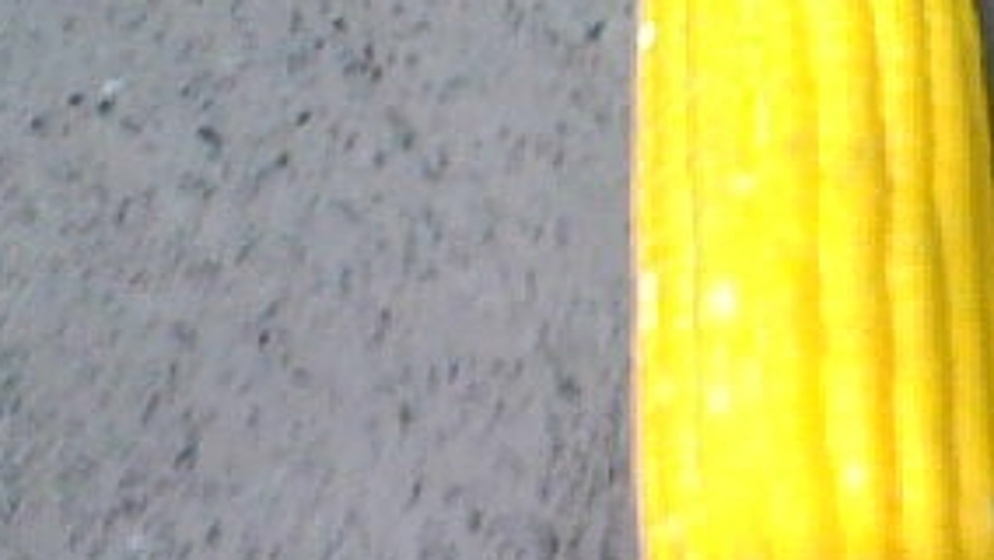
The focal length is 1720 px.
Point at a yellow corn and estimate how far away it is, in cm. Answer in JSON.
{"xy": [820, 327], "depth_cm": 21.7}
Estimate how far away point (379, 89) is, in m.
0.274
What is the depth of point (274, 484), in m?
0.261
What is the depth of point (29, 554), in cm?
26.0
